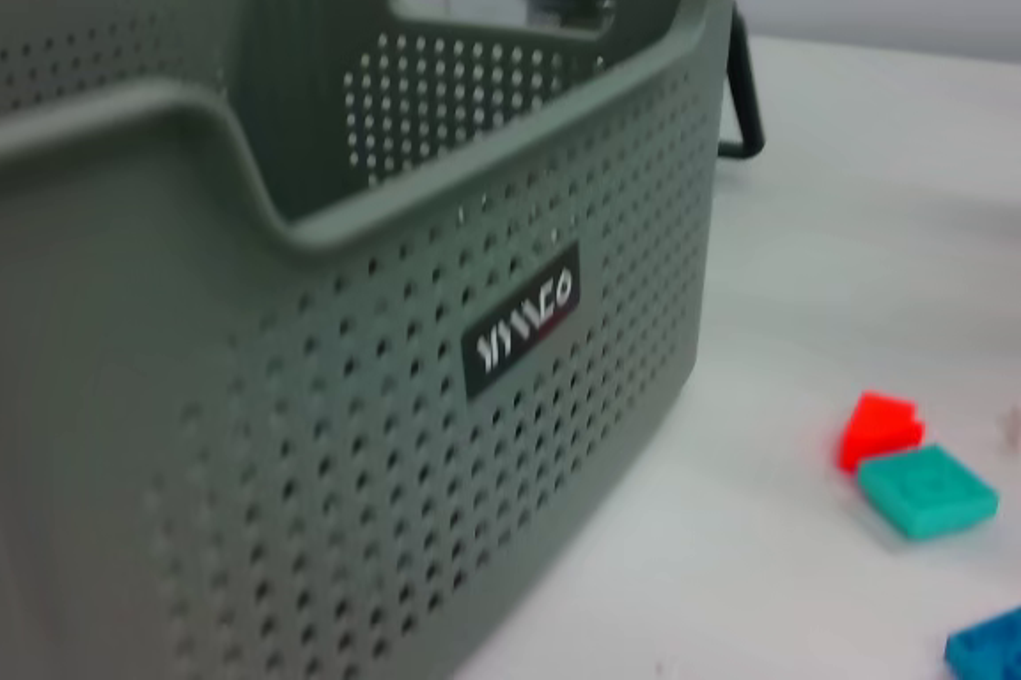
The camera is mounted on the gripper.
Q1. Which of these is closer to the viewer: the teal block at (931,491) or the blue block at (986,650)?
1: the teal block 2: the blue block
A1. 2

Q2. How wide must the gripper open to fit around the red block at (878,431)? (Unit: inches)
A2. 0.9 inches

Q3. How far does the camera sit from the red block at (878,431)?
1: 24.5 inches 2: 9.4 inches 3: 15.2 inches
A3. 3

